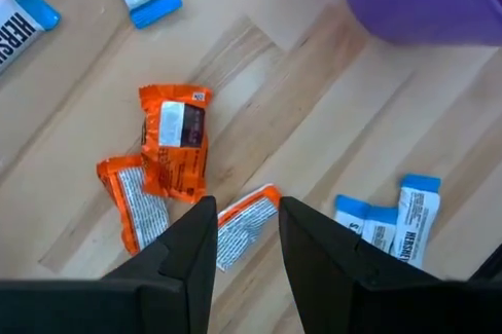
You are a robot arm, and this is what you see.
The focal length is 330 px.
- Tell me how wide the orange wrapper at column 173, row 103 is.
- around 0.043 meters
- How far into the scene is the orange wrapper at column 173, row 103, counting from the camera?
- around 0.219 meters
- If you measured the orange wrapper at column 173, row 103 with a tape, what would you get along its longest side?
- around 0.080 meters
